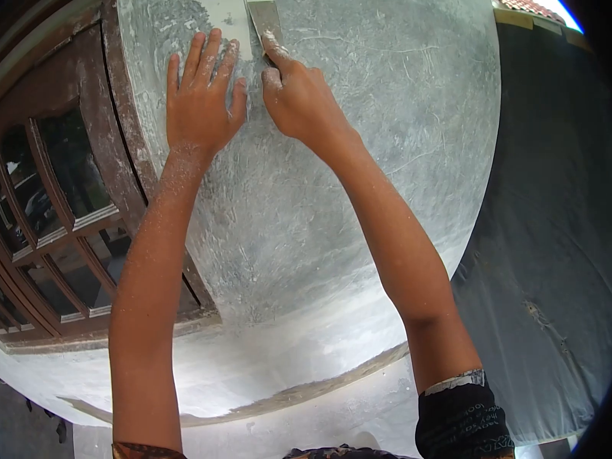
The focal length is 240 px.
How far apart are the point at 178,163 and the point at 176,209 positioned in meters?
0.057

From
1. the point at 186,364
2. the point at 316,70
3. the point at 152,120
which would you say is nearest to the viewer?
the point at 316,70

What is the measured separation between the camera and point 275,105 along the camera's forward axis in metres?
0.202

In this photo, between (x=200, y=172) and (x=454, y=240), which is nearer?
(x=200, y=172)

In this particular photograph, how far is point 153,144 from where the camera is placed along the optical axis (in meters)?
0.252

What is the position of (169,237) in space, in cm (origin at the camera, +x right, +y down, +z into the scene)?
(-14.0, 0.8, 21.4)

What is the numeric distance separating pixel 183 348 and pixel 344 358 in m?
0.702

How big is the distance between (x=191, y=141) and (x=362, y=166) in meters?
0.192

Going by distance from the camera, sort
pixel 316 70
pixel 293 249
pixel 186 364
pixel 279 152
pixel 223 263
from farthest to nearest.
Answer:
1. pixel 186 364
2. pixel 293 249
3. pixel 223 263
4. pixel 279 152
5. pixel 316 70

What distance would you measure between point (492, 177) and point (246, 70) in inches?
32.73

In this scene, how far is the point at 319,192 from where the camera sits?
1.311ft

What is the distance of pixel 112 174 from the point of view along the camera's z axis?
0.877 ft

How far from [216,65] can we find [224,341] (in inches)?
23.31

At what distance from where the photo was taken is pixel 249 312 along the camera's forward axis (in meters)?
0.501

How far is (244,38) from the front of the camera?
22.2 cm

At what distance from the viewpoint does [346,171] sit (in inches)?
8.29

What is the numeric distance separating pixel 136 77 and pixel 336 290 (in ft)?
1.939

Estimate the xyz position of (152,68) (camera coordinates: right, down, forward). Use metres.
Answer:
(-0.184, -0.205, 0.193)

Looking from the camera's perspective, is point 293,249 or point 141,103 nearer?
point 141,103

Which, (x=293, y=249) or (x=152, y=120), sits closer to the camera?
(x=152, y=120)

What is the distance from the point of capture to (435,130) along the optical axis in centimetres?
42.4

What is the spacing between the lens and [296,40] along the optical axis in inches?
9.76

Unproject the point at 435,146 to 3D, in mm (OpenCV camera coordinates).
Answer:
(295, -186, 448)
